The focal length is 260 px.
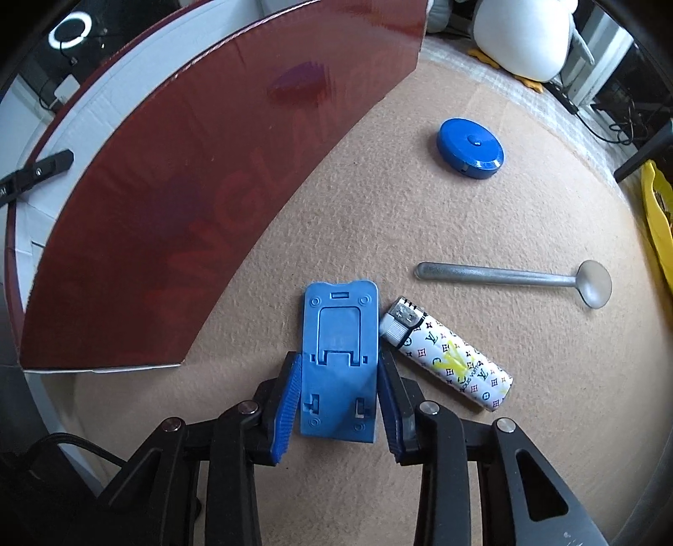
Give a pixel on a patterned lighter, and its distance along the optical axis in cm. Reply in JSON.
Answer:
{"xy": [450, 359], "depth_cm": 11.4}

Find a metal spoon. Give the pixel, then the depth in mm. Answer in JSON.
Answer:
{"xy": [512, 279], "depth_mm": 128}

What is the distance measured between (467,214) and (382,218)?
0.055 m

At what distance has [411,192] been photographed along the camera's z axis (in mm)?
143

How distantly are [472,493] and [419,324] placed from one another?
118mm

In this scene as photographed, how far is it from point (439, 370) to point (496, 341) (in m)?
0.043

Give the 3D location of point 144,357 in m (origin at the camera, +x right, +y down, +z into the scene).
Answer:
(-0.089, 0.030, 0.093)

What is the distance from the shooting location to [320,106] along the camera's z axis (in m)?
0.107

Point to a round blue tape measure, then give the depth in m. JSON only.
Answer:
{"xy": [470, 147], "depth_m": 0.135}

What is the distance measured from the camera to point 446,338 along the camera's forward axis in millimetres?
117

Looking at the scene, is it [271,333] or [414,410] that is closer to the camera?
[414,410]

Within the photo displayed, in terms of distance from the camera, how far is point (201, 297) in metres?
0.117

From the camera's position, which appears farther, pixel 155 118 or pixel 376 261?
pixel 376 261

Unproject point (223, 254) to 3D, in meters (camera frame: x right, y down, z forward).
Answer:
(-0.055, -0.018, 0.116)

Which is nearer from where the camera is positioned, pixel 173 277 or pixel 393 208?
pixel 173 277

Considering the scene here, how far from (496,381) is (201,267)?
0.507 ft

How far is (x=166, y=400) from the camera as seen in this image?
0.124m

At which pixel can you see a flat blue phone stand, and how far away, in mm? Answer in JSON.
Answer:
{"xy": [338, 349], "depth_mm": 114}

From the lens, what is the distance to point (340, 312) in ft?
0.391

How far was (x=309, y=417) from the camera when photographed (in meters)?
0.109

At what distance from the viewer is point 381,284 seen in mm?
133
